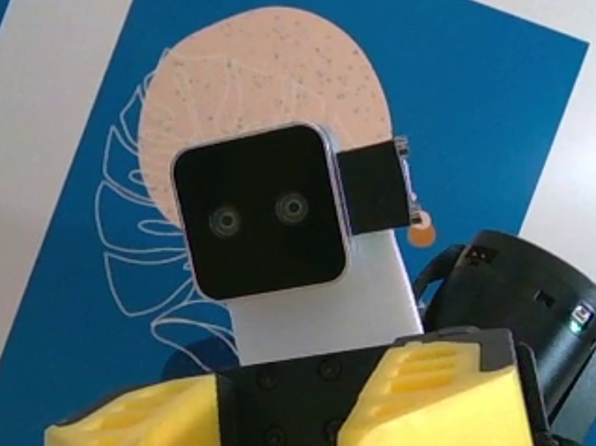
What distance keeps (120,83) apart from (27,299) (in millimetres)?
224

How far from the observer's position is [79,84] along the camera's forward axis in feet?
2.270

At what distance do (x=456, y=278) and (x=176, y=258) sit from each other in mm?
456

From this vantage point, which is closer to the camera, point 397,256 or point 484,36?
point 397,256

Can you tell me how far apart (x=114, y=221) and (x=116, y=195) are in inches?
0.98

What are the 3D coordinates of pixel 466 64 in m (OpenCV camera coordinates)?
(0.155, -0.147, 0.700)

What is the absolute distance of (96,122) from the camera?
691mm

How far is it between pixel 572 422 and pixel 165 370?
0.480 metres

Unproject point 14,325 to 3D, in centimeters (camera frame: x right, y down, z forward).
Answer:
(-27.1, 9.8, 68.2)

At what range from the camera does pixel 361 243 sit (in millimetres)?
191

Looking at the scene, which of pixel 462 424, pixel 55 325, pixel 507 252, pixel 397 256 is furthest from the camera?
pixel 55 325

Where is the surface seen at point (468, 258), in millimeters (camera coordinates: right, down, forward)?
(61, 13, 269)

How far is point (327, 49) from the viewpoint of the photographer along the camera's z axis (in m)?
0.698

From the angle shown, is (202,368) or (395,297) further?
(202,368)

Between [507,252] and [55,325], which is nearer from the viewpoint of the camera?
[507,252]

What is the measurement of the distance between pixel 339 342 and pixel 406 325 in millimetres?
18

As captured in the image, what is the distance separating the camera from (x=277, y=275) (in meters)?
0.190

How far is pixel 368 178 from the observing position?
0.188m

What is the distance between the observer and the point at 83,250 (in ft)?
2.252

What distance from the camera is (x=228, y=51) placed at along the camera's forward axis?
696mm

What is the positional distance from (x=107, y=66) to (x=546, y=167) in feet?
1.383

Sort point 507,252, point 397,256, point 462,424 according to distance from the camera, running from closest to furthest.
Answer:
point 462,424
point 397,256
point 507,252

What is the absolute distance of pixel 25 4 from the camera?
69.3 cm
